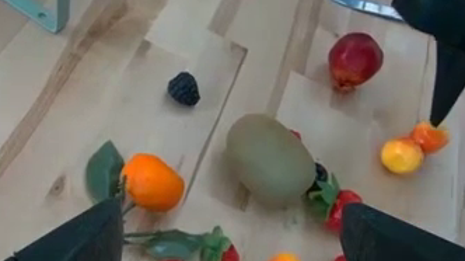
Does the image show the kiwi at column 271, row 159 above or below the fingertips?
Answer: In the image, the kiwi at column 271, row 159 is above the fingertips.
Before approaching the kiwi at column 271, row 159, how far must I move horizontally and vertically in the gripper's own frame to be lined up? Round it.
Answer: Go 0.04 m right and 0.07 m down.
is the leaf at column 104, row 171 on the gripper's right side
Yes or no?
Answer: no
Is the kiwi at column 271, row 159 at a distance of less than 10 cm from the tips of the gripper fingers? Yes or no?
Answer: no
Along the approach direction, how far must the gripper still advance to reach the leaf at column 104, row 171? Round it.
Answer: I'd say 0.19 m.
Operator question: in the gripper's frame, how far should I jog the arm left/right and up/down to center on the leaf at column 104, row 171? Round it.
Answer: It's 0.07 m left and 0.07 m down in the gripper's frame.
